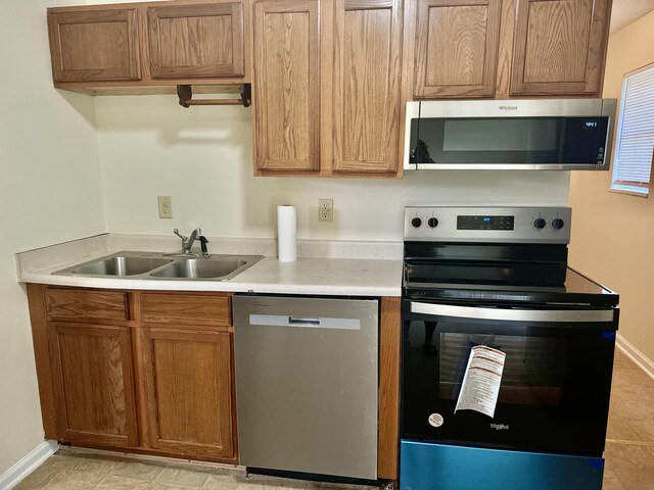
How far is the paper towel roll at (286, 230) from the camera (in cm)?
217.2
